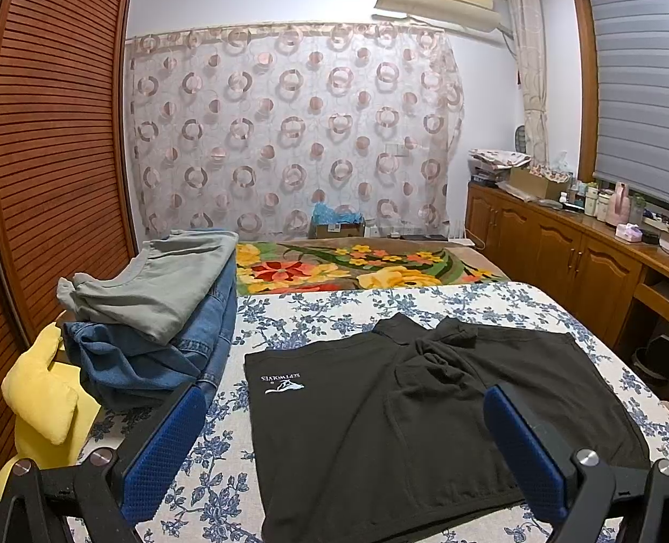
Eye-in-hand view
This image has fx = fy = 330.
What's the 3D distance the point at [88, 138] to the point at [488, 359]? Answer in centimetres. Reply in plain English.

Around 117.0 centimeters, point to point.

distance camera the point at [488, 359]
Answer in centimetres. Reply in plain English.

It's roughly 33.3 centimeters from the lens.

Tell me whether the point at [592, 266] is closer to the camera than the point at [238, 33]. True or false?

True.

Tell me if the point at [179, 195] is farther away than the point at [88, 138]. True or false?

True.

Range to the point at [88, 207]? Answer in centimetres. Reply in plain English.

Approximately 81.6 centimeters.

